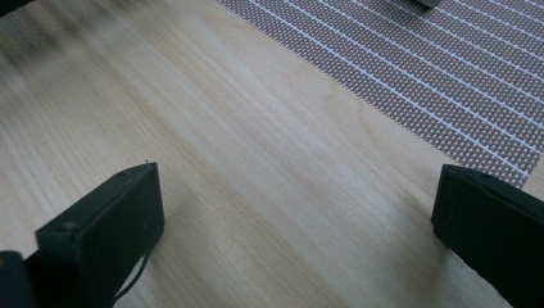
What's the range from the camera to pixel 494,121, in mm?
113mm.
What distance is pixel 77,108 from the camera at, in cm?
11.7cm.
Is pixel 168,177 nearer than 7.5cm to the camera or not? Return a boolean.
False
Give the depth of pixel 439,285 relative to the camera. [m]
0.087m.
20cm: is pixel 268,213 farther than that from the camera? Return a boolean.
False
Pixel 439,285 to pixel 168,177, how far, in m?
0.097m.
